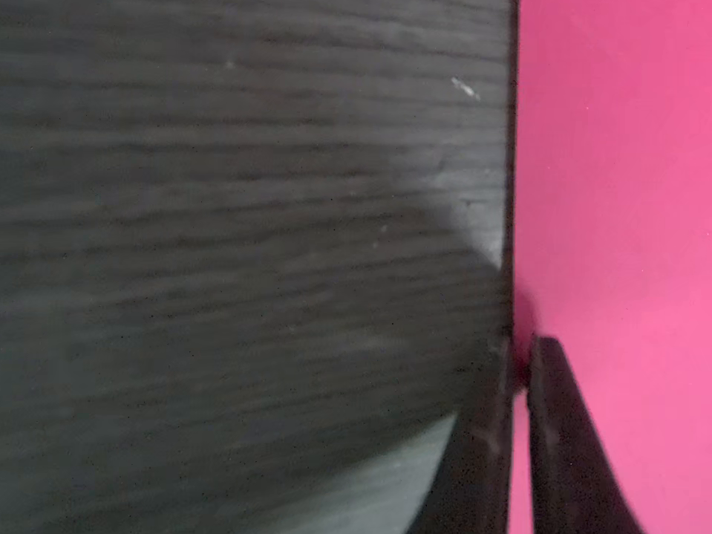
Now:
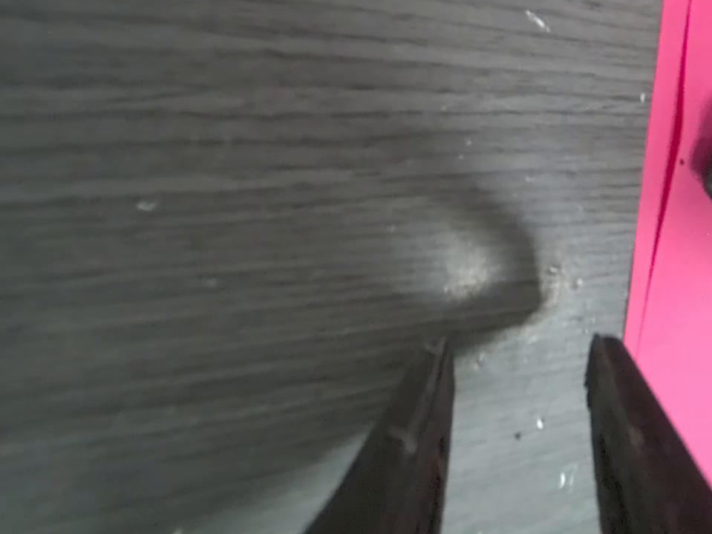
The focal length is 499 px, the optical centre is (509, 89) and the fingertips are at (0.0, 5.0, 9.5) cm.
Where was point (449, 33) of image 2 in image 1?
[361, 110]
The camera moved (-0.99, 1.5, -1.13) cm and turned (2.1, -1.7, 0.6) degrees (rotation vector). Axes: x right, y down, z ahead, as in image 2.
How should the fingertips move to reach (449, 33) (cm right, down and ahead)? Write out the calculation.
Same point in image 1: (361, 110)
Lens distortion: small
Without the rotation = (361, 110) rotated by (-2.1, 1.7, -0.6) degrees = (377, 130)
Parallax in y = 130 − 33 = 97 px
Pixels from centre = 130 − 89 = 41 px
Depth = (focal length × move down − pixels from centre × move ahead) ÷ parallax = (499 × 1.5 − 41 × (-1.13)) ÷ 97 = (748.5 − (-46.33)) ÷ 97 = 794.83 ÷ 97 = 8.2 cm
Right of the camera = (x − centre x) × depth ÷ focal length = (449 − 509) × 8.2 ÷ 499 = -1.0 cm
Down from the camera = (y − centre y) × depth ÷ focal length = (33 − 89) × 8.2 ÷ 499 = -0.9 cm
From the fingertips = (right, down, depth) − fingertips = (-1.0, -0.9, 8.2) − (0.0, 5.0, 9.5) = (-1.0, -5.9, -1.3) cm
Between the fingers? no
